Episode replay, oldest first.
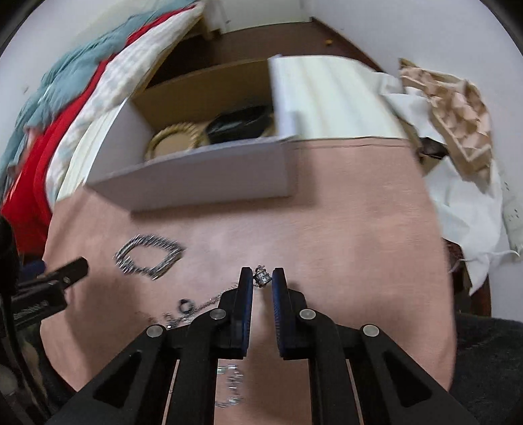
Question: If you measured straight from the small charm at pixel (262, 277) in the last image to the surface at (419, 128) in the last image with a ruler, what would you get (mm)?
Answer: 666

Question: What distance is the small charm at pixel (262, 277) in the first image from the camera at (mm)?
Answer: 131

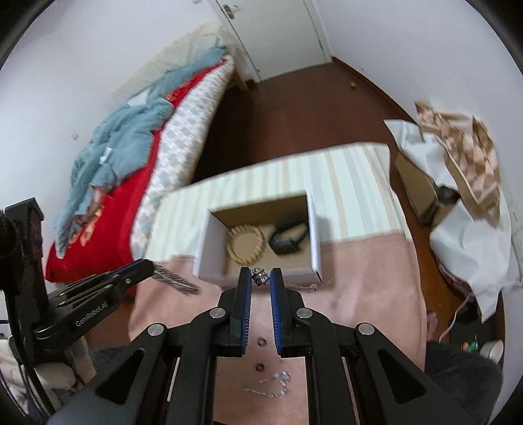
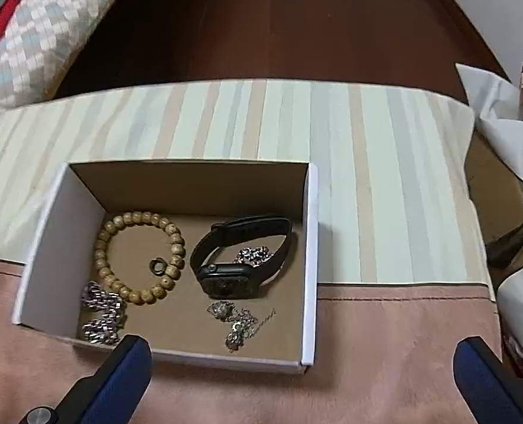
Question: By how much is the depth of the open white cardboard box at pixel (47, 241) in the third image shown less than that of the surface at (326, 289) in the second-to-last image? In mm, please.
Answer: 58

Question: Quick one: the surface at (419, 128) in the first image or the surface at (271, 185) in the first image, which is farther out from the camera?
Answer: surface at (419, 128) in the first image

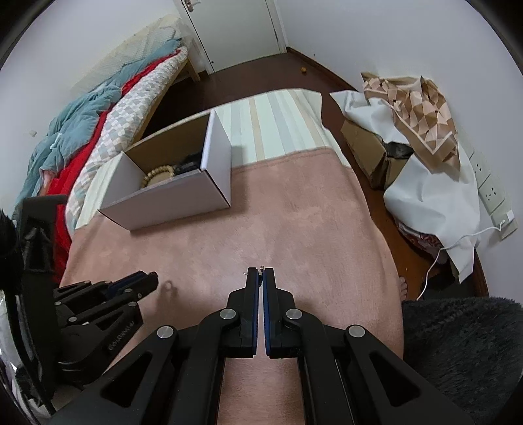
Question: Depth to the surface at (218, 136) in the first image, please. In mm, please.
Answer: 182

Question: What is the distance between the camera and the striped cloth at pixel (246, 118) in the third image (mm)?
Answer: 335

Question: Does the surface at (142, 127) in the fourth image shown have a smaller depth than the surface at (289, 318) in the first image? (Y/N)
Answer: N

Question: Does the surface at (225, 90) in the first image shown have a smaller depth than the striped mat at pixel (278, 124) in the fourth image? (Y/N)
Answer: Y

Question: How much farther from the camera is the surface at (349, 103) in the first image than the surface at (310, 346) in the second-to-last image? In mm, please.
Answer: 47

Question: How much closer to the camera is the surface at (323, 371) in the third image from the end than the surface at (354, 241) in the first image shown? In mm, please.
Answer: 105

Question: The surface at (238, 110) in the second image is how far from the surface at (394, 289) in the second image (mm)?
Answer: 1837

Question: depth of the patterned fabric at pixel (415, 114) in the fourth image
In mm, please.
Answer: 437

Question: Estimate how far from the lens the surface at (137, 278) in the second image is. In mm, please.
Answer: 166

